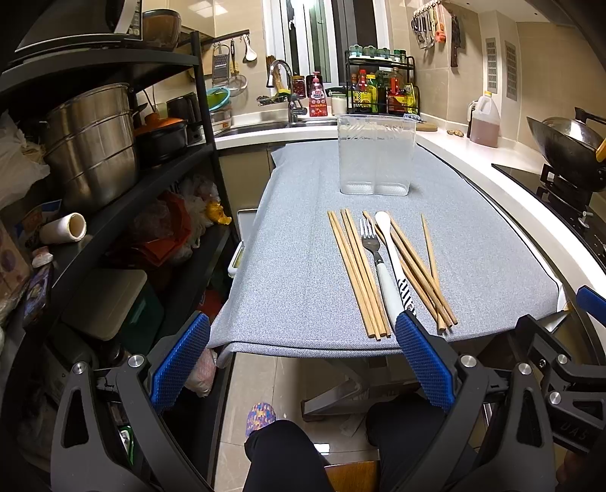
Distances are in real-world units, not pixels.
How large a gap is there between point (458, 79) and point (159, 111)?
1415 mm

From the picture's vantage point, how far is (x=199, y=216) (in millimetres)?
919

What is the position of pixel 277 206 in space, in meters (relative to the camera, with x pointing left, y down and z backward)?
(0.048, -0.073, -0.423)

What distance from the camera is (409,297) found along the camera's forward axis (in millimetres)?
229

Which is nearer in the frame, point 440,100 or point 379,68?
point 440,100

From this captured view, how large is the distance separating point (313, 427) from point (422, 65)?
70.31 inches

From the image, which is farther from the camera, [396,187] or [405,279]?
[396,187]

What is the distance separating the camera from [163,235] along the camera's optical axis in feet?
2.20

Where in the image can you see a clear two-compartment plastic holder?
[375, 155]

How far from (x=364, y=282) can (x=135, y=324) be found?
1.814ft

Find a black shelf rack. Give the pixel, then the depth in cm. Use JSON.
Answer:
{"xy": [150, 182], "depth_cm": 49.5}

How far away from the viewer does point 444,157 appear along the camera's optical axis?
571 mm

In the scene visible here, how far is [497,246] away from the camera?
0.28 m

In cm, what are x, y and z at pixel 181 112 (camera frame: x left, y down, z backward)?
(54.2, -59.2, -80.1)

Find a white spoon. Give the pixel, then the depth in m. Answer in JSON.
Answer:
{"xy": [390, 250], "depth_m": 0.291}

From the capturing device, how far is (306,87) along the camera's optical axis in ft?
3.80

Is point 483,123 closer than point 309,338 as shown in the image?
No

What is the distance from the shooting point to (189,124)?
0.83m

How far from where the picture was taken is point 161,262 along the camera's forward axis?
1.966 ft

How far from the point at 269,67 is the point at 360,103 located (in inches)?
23.71

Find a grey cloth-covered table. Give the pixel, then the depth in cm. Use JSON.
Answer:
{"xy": [303, 227], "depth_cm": 35.9}
